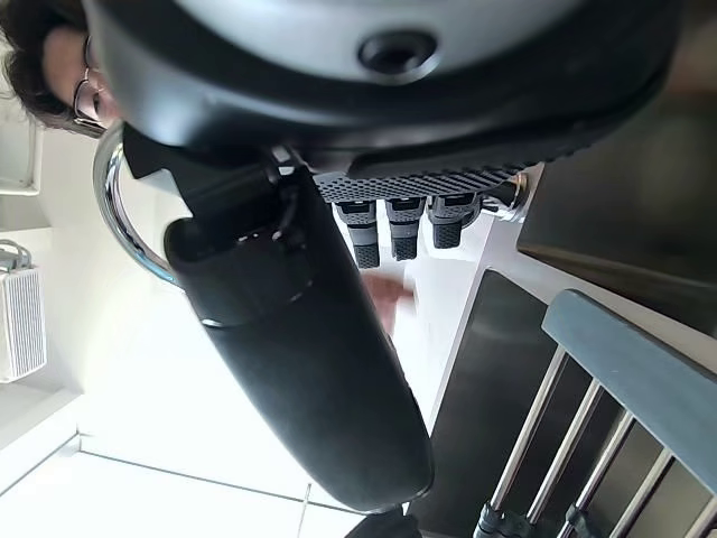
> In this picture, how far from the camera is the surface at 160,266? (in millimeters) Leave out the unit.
447
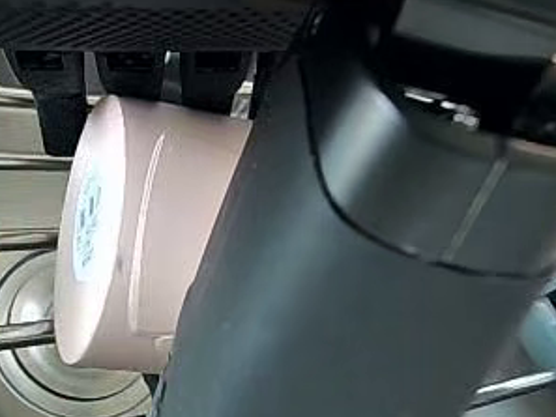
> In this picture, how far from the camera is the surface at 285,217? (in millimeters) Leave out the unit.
76
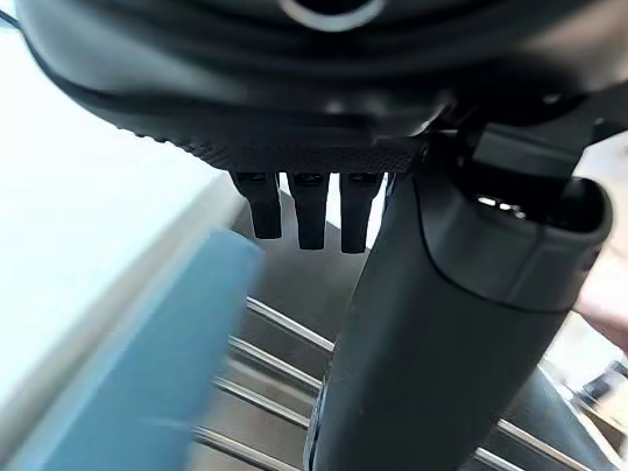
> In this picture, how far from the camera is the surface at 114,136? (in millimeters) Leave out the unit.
207
